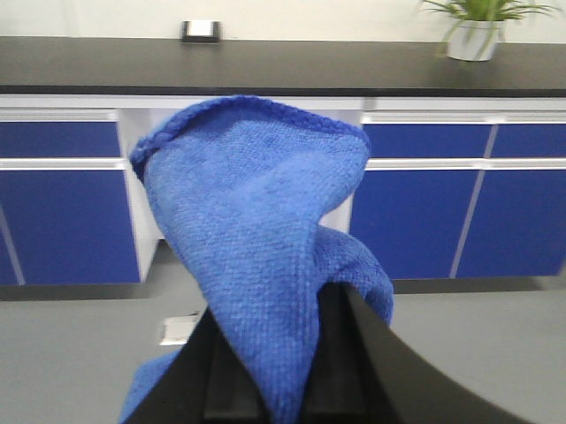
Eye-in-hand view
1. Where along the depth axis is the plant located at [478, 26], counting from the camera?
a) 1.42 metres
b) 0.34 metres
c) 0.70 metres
a)
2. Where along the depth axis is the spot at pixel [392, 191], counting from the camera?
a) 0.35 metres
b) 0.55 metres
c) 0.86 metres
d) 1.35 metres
d)
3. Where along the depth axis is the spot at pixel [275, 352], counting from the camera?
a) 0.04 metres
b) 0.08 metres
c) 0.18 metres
b)
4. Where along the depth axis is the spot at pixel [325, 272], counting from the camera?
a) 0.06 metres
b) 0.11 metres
b)
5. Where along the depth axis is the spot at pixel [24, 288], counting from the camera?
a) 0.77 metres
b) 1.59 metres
b)
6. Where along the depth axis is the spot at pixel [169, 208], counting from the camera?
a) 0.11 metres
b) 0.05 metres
a)
